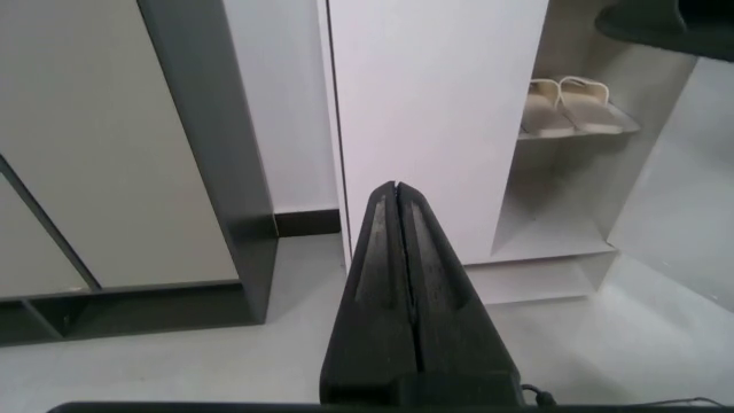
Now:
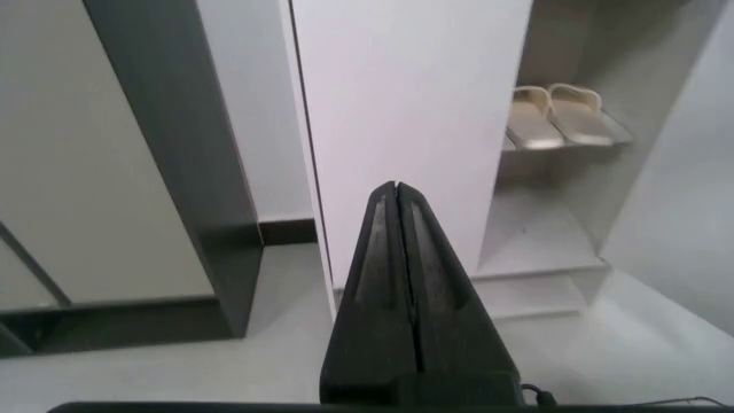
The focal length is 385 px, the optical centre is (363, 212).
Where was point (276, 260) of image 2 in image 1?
[292, 251]
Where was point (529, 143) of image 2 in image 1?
[542, 133]
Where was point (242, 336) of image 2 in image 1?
[263, 322]
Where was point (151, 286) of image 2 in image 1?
[179, 271]
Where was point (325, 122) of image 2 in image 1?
[352, 110]
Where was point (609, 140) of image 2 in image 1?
[618, 129]
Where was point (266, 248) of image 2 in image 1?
[281, 239]
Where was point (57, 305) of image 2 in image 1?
[89, 290]
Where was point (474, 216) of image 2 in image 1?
[489, 202]
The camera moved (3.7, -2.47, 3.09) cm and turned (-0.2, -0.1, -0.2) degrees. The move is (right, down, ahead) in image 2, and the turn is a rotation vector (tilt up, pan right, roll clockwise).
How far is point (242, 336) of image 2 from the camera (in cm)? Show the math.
Same point in image 1: (263, 322)
Lens distortion: small
Corrected for the turn = (263, 322) rotated by (0.2, 0.1, 0.2) degrees = (263, 320)
Disparity in x = 263 − 242 = 21 px
Pixels from centre = 263 − 363 = -100 px
Depth = (focal length × move right − pixels from centre × move ahead) / disparity = (385 × 3.7 − (-100) × 3.09) / 21 = (1424.5 − (-309)) / 21 = 1733.5 / 21 = 82.5 cm
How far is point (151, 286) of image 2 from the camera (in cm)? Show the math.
Same point in image 1: (179, 271)
Lens distortion: small
Corrected for the turn = (179, 271) rotated by (0.2, 0.1, 0.2) degrees = (180, 269)
Disparity in x = 180 − 151 = 29 px
Pixels from centre = 180 − 363 = -183 px
Depth = (focal length × move right − pixels from centre × move ahead) / disparity = (385 × 3.7 − (-183) × 3.09) / 29 = (1424.5 − (-565.47)) / 29 = 1989.97 / 29 = 68.6 cm
